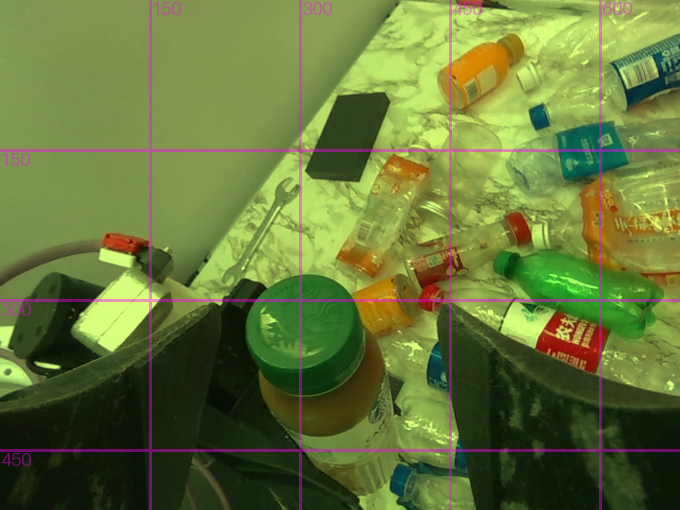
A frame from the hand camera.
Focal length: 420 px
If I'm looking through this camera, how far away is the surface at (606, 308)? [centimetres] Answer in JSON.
{"value_cm": 38.2}
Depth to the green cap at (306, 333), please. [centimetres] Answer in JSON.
{"value_cm": 14.3}
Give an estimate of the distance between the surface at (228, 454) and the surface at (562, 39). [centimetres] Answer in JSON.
{"value_cm": 60.9}
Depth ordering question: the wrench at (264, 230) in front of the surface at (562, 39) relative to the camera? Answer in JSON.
{"value": false}
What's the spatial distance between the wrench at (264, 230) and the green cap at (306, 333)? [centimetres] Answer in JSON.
{"value_cm": 61.1}
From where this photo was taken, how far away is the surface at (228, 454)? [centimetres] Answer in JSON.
{"value_cm": 22.9}
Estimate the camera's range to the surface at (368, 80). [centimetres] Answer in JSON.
{"value_cm": 75.5}
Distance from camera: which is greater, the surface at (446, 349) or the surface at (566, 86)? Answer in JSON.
{"value": "surface at (566, 86)"}
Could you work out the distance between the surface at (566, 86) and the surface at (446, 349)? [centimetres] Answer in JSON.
{"value_cm": 53.5}
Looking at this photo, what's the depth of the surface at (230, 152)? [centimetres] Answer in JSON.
{"value_cm": 76.1}
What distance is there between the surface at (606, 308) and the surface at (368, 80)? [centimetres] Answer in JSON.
{"value_cm": 56.2}
